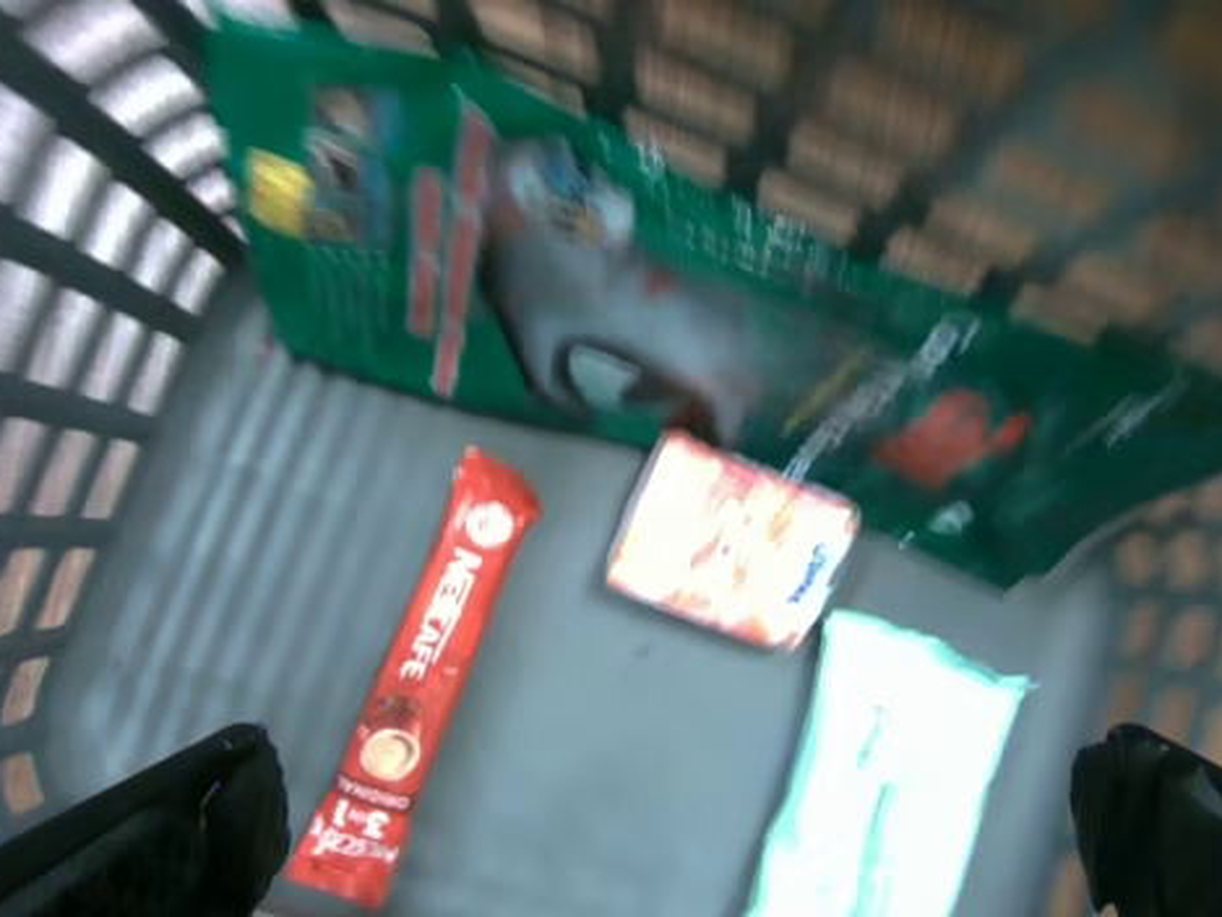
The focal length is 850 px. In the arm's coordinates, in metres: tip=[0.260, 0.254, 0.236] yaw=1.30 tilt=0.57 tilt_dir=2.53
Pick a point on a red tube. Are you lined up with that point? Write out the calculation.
Red tube: at (345, 860)
Going straight down, the gripper lands at: (565, 610)
Offset right in the image ≈ -0.071 m
Offset up in the image ≈ -0.081 m
Image right, in the arm's axes = (cos(yaw), sin(yaw)) = (cos(1.30), sin(1.30)) = (0.267, 0.964)
Image up, in the arm's axes = (-sin(yaw), cos(yaw)) = (-0.964, 0.267)
Move = offset right × image right + offset up × image up = -0.071 × (0.267, 0.964) + (-0.081) × (-0.964, 0.267) = (0.059, -0.090) m
New position = tip + move = (0.260, 0.254) + (0.059, -0.090) = (0.319, 0.164) m
Distance to move = √(0.059² + (-0.090)²) = 0.108 m
Lined up (within 0.02 m)? 0.108 ≥ 0.02, so no
